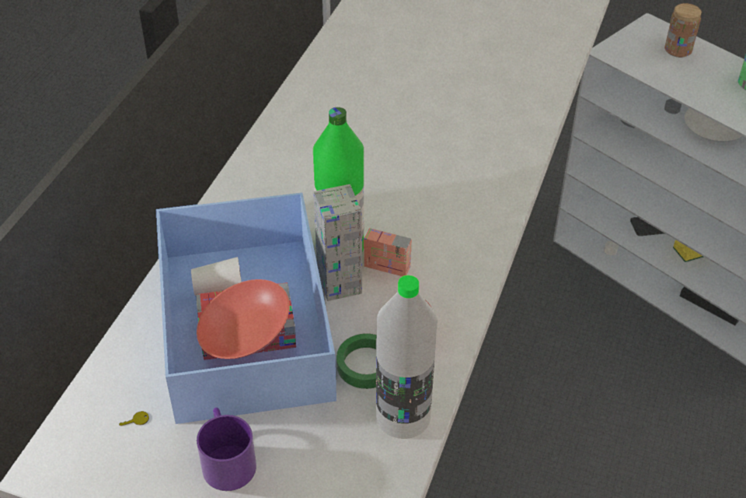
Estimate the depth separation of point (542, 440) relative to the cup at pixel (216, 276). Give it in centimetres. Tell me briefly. Around 92 centimeters, I think.
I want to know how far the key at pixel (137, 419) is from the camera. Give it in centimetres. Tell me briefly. That's 169 centimeters.
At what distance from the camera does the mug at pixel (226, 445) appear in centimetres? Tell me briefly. It's roughly 166 centimeters from the lens.
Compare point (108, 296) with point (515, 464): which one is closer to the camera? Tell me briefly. The closer one is point (108, 296).
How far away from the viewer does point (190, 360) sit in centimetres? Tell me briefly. It's 178 centimeters away.
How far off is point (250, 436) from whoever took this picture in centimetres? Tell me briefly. 158 centimeters or so.
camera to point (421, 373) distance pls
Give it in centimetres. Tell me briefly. It's roughly 157 centimeters from the lens.
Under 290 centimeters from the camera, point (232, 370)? Yes.
